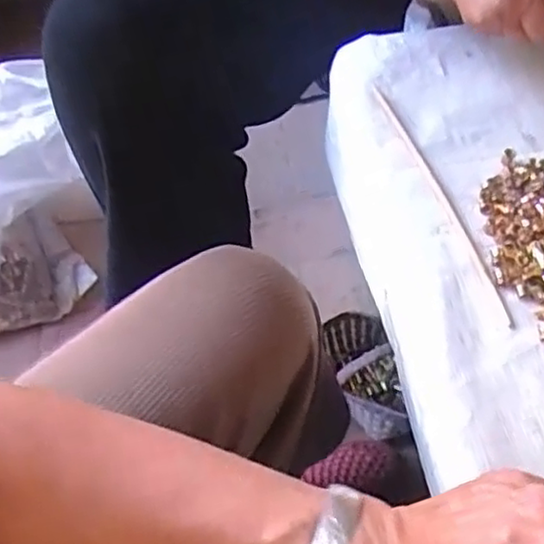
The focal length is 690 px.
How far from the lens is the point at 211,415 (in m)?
0.375

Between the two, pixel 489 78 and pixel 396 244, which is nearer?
pixel 396 244

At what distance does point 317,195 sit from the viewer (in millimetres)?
1057

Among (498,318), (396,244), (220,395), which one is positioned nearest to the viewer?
(220,395)

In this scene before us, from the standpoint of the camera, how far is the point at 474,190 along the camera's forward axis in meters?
0.487

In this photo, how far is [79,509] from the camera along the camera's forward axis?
292 millimetres

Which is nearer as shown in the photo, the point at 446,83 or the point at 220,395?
the point at 220,395

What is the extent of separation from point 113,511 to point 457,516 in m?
0.149

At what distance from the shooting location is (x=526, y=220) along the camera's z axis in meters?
0.460

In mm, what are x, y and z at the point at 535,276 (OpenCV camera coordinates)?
(172, 3, 439)

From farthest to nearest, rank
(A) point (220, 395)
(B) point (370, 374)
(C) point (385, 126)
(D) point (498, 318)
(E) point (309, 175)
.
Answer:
(E) point (309, 175) > (B) point (370, 374) > (C) point (385, 126) > (D) point (498, 318) > (A) point (220, 395)

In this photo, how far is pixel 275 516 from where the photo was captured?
30.0 centimetres

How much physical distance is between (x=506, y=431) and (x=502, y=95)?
0.286 m

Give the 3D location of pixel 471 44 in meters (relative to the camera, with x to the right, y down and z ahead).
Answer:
(0.173, -0.197, 0.581)

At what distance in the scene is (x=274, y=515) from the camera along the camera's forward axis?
30.0 centimetres

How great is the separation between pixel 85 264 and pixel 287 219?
29.4 cm

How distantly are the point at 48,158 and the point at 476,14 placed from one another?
606mm

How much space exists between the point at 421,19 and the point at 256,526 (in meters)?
0.498

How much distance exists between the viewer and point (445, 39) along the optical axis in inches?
23.11

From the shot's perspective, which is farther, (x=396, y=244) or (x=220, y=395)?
(x=396, y=244)

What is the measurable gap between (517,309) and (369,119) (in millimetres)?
190

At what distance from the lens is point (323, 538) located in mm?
294

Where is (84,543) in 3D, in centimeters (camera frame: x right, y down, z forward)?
(-7.8, 11.4, 29.5)
